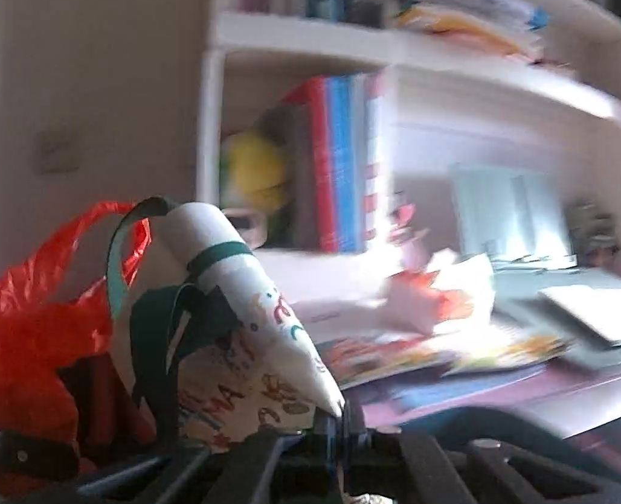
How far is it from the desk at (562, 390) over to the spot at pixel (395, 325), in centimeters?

21.8 centimeters

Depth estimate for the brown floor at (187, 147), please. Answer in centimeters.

No brown floor in view, so I can't say.

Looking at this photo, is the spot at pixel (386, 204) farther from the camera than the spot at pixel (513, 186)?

no

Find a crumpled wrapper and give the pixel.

(441, 293)

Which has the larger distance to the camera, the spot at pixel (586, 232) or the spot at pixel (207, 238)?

the spot at pixel (586, 232)

